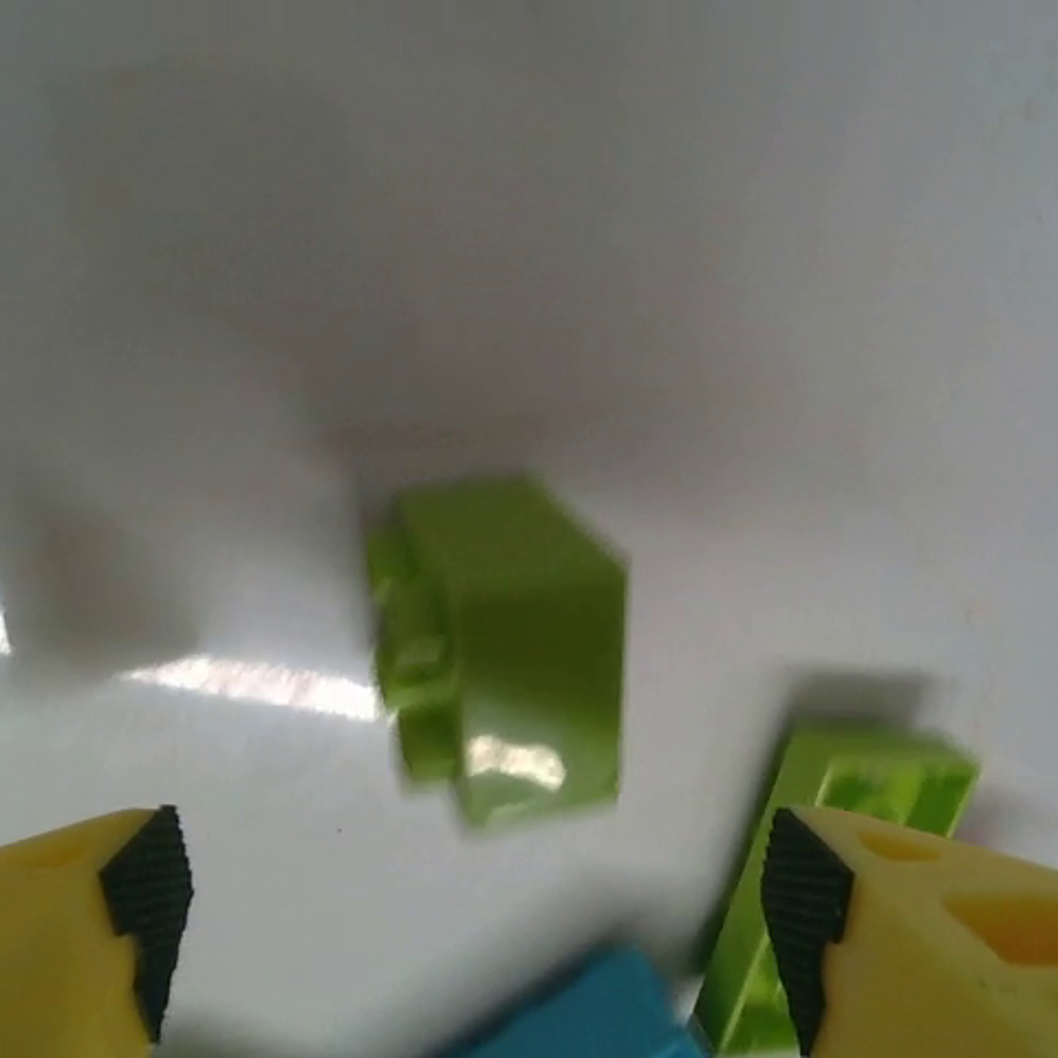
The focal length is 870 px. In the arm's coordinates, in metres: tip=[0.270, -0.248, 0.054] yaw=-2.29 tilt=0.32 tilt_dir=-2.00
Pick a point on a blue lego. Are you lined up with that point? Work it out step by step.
Blue lego: pixel (605, 1012)
Going straight down, the gripper lands at: (459, 824)
Error right in the picture: about 0.029 m
Error up in the picture: about -0.061 m
Picture right, in the arm's axes = (cos(yaw), sin(yaw)) = (cos(-2.29), sin(-2.29)) = (-0.659, -0.752)
Picture up, in the arm's axes = (-sin(yaw), cos(yaw)) = (0.752, -0.659)
Move = error right * picture right + error up * picture up = 0.029 * (-0.659, -0.752) + (-0.061) * (0.752, -0.659) = (-0.065, 0.018) m
Target = tip + move = (0.270, -0.248) + (-0.065, 0.018) = (0.205, -0.230) m
Distance to move = sqrt((-0.065)^2 + 0.018^2) = 0.067 m
Lined up (within 0.02 m)? 0.067 >= 0.02, so no
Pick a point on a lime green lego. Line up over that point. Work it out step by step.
Lime green lego: pixel (497, 596)
Going straight down, the gripper lands at: (459, 824)
Error right in the picture: about 0.004 m
Error up in the picture: about 0.029 m
Picture right, in the arm's axes = (cos(yaw), sin(yaw)) = (cos(-2.29), sin(-2.29)) = (-0.659, -0.752)
Picture up, in the arm's axes = (-sin(yaw), cos(yaw)) = (0.752, -0.659)
Move = error right * picture right + error up * picture up = 0.004 * (-0.659, -0.752) + 0.029 * (0.752, -0.659) = (0.019, -0.022) m
Target = tip + move = (0.270, -0.248) + (0.019, -0.022) = (0.289, -0.270) m
Distance to move = sqrt(0.019^2 + (-0.022)^2) = 0.029 m
Lined up to begin with (within 0.02 m)? 0.029 >= 0.02, so no
